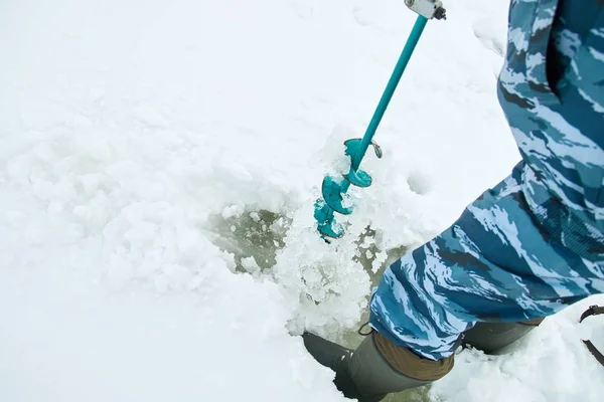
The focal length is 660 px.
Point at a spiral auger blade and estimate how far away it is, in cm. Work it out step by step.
Position in the image: (339, 192)
Edge pixels: (321, 234), (361, 140)
Size in the image = sqrt((361 - 321)^2 + (234 - 140)^2) = 102 px
Real size: about 24.0 cm
Distance from the camera = focal length * real size / size in the image = 660 * 24.0 / 102 = 155.3 cm
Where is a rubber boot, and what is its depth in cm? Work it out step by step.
Position in the image: (497, 335)
Edge pixels: (463, 343), (543, 320)
Size in the image = sqrt((543 - 463)^2 + (343 - 320)^2) = 83 px
Real size: about 20.3 cm
Distance from the camera = focal length * real size / size in the image = 660 * 20.3 / 83 = 161.4 cm
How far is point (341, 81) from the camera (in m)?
2.11
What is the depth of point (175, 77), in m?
1.90
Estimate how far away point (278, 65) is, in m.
2.08
